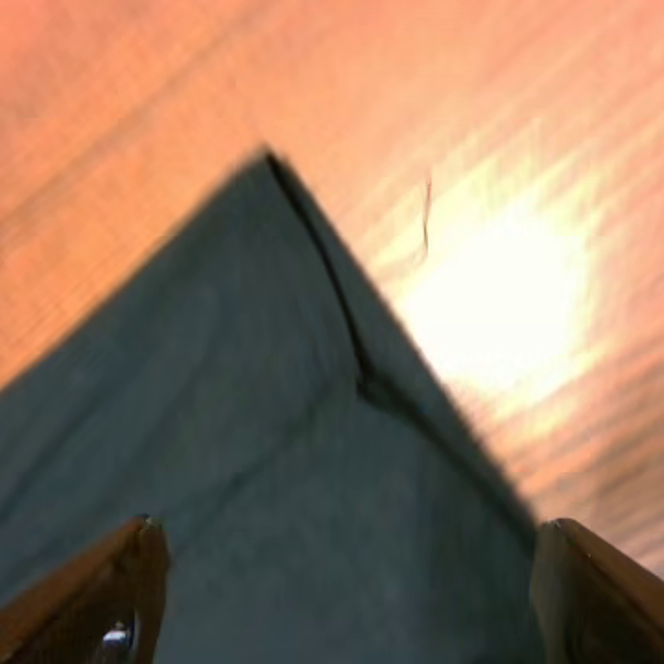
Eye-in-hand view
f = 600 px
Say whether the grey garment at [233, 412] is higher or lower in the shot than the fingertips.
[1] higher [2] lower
1

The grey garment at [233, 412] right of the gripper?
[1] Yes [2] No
2

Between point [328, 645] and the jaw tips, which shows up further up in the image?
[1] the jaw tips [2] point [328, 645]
1

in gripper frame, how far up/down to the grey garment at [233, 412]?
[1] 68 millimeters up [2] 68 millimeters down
2

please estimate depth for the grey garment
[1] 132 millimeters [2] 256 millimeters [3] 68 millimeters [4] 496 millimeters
2

